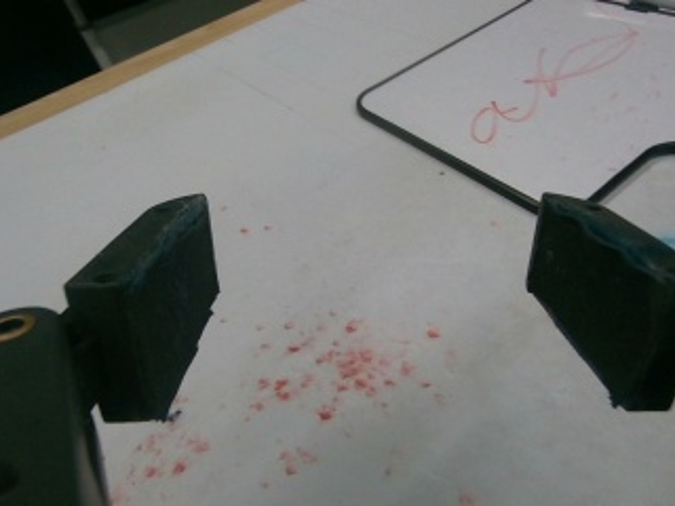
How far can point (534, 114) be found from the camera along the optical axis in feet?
0.820

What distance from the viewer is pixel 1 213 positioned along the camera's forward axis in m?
0.282

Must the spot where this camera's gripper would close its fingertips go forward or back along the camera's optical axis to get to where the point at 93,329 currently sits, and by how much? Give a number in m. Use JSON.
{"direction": "back", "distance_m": 0.032}

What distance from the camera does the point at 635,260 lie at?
0.077m

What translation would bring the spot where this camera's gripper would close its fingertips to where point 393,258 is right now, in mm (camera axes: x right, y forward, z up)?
(17, 98, -7)

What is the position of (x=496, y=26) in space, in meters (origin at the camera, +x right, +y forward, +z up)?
(0.116, 0.327, 0.164)

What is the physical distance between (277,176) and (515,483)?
0.622ft

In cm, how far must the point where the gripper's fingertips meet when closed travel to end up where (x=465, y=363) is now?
8.3

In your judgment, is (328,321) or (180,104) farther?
(180,104)

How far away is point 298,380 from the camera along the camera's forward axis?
0.568 feet

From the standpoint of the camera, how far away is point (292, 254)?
218mm

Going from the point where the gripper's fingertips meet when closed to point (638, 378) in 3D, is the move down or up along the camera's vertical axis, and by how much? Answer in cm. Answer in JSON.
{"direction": "down", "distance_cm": 2.6}

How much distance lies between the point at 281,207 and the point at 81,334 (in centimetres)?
17.0

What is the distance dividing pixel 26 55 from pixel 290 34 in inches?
56.00

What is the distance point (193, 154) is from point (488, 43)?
213 millimetres

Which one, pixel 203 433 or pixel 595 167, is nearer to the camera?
pixel 203 433

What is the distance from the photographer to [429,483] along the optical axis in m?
0.141

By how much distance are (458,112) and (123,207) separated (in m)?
0.201

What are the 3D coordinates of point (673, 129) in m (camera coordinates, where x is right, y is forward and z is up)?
(0.168, 0.222, 0.062)

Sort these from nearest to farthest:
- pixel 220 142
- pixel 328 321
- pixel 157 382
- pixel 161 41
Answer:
pixel 157 382 → pixel 328 321 → pixel 220 142 → pixel 161 41

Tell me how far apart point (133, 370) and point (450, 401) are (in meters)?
0.113

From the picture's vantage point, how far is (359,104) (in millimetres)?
289

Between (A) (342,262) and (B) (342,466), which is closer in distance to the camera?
(B) (342,466)

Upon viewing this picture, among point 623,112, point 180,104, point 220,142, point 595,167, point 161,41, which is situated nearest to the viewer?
point 595,167

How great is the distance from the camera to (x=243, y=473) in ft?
0.505

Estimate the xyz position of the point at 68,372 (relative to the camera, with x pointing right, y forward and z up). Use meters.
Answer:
(-0.037, 0.064, -0.016)

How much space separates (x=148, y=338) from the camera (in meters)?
0.079
